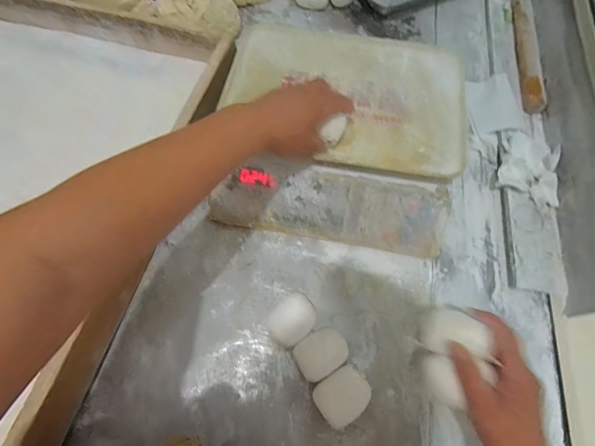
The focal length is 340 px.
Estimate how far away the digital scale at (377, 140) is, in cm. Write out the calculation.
Edge pixels: (217, 107), (466, 149)
Actual span ≈ 38.2 cm
Apparent span = √((466 − 217)² + (149 − 107)²) = 253 px
Distance = focal length × actual span / apparent span = 340 × 38.2 / 253 = 51.3 cm
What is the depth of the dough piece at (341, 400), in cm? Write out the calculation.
Edge pixels: (320, 413), (366, 380)
Actual span ≈ 6.7 cm
Apparent span = √((366 − 320)² + (413 − 380)²) = 57 px
Distance = focal length × actual span / apparent span = 340 × 6.7 / 57 = 40.0 cm
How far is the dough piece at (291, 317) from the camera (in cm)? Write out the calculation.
Edge pixels: (310, 301), (272, 339)
Actual span ≈ 6.9 cm
Apparent span = √((310 − 272)² + (339 − 301)²) = 54 px
Distance = focal length × actual span / apparent span = 340 × 6.9 / 54 = 43.4 cm
